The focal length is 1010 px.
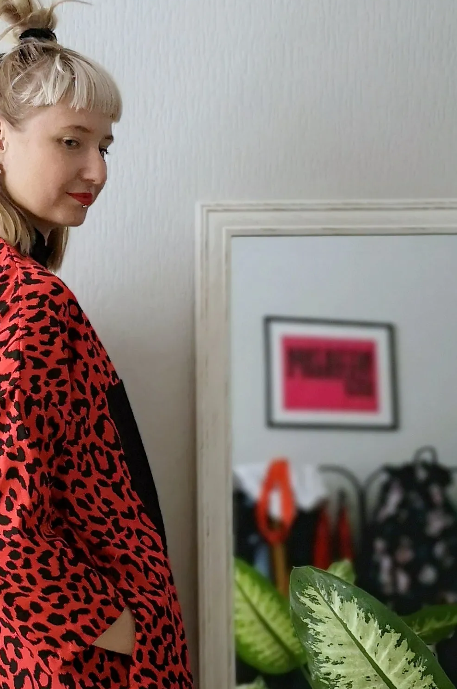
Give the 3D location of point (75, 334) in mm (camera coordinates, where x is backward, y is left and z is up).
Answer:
(-1175, 179, 12)

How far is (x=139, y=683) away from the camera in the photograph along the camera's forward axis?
3.72 feet

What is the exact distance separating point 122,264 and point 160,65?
1.07 feet

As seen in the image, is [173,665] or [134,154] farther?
[134,154]

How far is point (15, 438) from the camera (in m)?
1.06

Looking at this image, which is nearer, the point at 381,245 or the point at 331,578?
the point at 331,578

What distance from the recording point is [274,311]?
1.61 meters

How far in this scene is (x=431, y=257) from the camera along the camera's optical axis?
1.65m

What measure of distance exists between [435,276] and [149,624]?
2.54 feet

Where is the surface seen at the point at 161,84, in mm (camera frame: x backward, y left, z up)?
(-1671, 109, 415)

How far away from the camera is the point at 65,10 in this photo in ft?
5.50

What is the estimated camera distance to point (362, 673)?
1151 millimetres

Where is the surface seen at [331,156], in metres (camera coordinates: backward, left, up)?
(-1.68, -0.16, 0.30)

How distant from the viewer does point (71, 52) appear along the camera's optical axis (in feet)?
4.28

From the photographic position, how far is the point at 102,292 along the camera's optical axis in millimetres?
1622

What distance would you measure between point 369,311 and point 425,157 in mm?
272

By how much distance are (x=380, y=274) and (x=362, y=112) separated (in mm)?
271

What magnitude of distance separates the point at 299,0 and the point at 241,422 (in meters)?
0.69

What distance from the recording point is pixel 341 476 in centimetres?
158

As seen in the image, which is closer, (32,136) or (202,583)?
(32,136)

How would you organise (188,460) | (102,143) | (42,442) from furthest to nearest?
(188,460) → (102,143) → (42,442)

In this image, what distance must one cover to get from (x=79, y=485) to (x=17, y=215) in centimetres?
36

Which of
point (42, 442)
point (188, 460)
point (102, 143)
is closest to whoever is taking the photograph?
point (42, 442)
